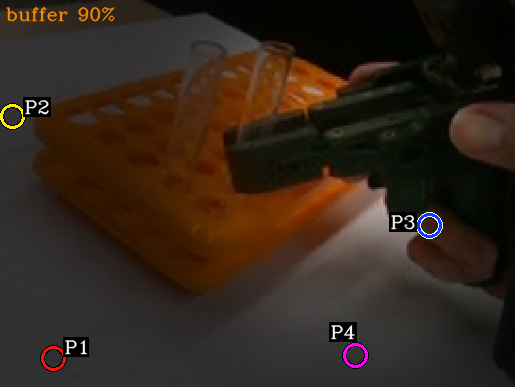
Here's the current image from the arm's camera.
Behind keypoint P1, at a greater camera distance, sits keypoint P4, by 6.6cm.
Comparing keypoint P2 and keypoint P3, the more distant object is keypoint P2.
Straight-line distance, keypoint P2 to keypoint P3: 25.8cm.
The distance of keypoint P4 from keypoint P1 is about 14.6cm.
